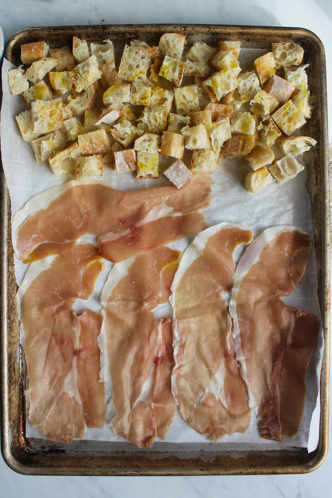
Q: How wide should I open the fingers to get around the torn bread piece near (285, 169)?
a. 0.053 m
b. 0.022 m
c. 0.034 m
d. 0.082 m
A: b
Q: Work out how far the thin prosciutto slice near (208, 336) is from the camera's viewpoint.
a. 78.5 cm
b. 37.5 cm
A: b
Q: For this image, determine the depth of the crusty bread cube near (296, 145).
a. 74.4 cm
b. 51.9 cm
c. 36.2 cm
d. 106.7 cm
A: c
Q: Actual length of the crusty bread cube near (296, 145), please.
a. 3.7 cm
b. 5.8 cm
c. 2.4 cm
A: a
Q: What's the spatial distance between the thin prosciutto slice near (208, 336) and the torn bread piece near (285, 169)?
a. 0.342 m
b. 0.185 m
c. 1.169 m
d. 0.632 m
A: b
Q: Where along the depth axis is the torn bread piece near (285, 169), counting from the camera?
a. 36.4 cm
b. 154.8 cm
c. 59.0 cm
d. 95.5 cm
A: a
